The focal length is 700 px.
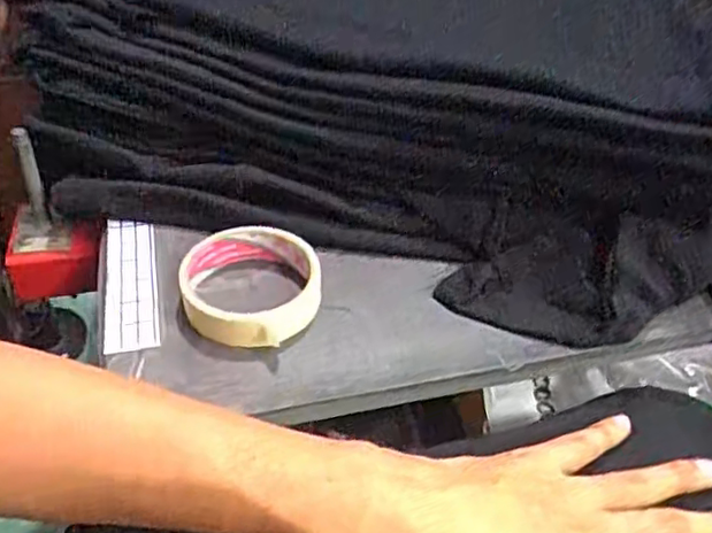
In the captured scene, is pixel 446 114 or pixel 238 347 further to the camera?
pixel 446 114

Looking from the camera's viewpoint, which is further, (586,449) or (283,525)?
(586,449)

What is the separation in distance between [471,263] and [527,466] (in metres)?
0.18

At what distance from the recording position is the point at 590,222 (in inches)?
17.95

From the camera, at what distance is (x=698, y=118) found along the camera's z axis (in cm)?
41.8

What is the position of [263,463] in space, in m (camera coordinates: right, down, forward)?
(-0.039, 0.084, 0.296)

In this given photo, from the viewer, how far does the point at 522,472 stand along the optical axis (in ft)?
1.05

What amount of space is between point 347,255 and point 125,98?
7.95 inches

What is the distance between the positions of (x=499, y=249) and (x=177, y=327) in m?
0.22

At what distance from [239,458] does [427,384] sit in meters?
0.14

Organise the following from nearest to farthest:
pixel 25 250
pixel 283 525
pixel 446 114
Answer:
pixel 283 525 → pixel 446 114 → pixel 25 250

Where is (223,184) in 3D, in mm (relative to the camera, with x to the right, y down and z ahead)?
(-95, -59, 498)

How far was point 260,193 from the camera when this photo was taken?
49.9 cm

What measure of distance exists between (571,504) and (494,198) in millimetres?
223

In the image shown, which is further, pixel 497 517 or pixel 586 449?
pixel 586 449

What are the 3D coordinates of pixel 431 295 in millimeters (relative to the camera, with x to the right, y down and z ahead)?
(50, 19, 457)

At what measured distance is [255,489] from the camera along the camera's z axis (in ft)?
0.94

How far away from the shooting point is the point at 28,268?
1.701 feet

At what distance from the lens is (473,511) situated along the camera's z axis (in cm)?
29.1

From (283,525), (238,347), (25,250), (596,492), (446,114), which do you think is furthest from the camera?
(25,250)

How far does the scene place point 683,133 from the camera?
422mm

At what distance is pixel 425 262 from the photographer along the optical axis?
1.584 ft

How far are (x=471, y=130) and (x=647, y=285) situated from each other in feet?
0.50
